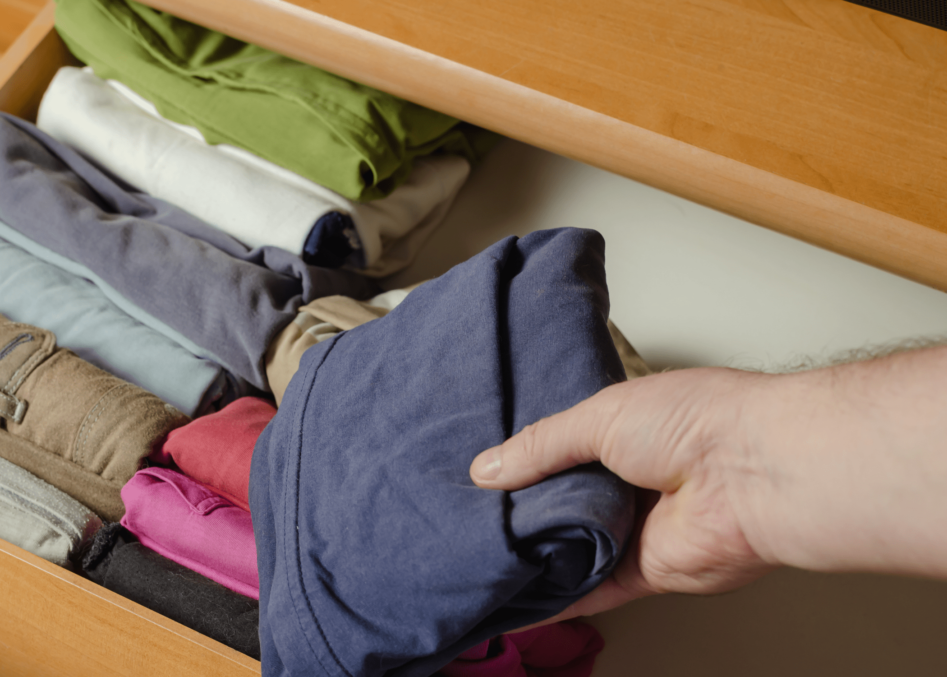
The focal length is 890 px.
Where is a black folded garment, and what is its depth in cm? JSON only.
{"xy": [172, 589], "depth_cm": 48.6}
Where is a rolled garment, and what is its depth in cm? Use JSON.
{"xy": [241, 180], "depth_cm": 63.7}
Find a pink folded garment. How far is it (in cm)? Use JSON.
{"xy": [192, 527], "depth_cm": 49.8}
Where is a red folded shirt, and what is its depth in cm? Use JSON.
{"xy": [220, 447], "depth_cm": 51.8}
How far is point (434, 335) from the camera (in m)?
0.447
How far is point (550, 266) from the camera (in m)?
0.454
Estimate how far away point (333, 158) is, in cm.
61.2
